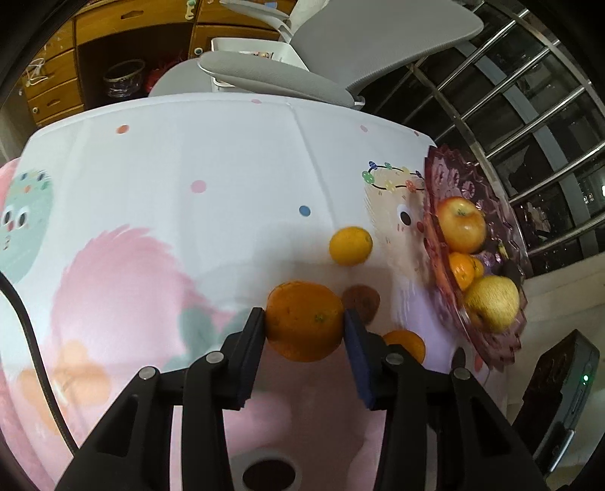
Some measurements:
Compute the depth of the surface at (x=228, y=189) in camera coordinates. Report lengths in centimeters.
17.4 centimeters

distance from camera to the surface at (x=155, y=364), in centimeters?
11.7 centimeters

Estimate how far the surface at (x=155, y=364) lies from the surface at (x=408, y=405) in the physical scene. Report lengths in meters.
0.143 meters

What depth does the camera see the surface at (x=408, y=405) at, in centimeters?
5.2 centimeters

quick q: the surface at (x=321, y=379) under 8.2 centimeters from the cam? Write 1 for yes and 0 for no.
0

